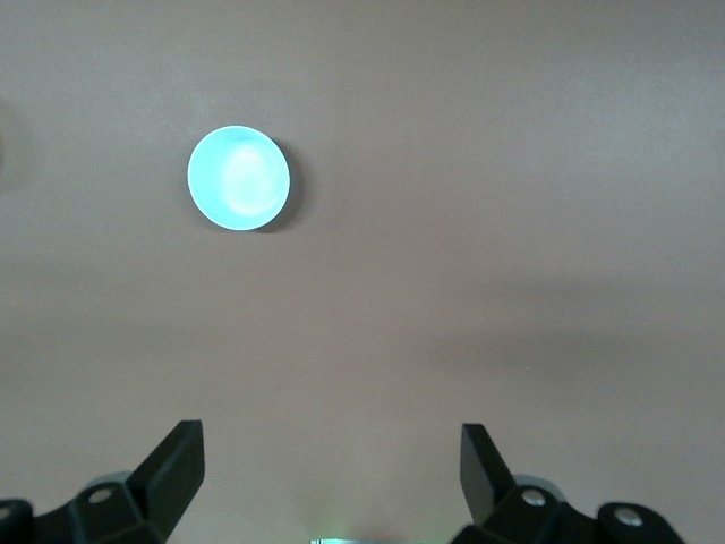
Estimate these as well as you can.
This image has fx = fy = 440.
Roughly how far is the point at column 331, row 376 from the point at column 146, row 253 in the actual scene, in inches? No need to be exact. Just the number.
12
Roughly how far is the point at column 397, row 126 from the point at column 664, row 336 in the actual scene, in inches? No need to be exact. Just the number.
18
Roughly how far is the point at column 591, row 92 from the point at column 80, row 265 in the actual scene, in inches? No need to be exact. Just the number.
27
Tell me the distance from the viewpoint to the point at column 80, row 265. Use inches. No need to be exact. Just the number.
23
